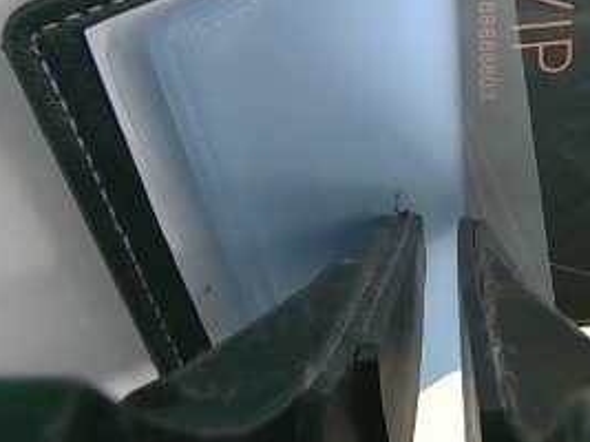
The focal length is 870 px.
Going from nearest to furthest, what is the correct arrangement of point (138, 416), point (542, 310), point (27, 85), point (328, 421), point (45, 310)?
1. point (138, 416)
2. point (328, 421)
3. point (542, 310)
4. point (27, 85)
5. point (45, 310)

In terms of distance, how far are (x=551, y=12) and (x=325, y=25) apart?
0.124 ft

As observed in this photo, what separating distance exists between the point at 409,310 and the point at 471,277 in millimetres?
27

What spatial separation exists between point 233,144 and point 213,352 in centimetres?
4.8

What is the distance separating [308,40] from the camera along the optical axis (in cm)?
12.8

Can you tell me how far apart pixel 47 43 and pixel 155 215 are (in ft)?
0.101

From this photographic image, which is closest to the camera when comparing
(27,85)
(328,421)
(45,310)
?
(328,421)

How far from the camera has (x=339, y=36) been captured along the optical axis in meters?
0.130

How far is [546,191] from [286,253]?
0.159 feet

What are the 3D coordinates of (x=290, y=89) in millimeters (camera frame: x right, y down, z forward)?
(-1, -20, 131)

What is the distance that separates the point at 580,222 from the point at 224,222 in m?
0.066

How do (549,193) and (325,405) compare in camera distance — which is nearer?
(325,405)

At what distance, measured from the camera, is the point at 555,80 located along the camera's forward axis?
14.2 centimetres

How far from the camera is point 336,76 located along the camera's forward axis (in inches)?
5.24

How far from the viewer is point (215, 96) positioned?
0.418 feet

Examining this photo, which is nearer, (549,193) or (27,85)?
(27,85)

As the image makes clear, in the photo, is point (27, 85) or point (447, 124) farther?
point (447, 124)

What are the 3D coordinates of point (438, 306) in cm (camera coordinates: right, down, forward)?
(2.8, 1.6, 16.7)

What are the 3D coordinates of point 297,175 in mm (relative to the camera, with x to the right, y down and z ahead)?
(1, -7, 139)

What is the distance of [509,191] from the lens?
154 millimetres

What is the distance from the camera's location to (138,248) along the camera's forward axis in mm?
136

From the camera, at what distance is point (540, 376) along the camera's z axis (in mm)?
77

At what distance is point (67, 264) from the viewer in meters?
0.138
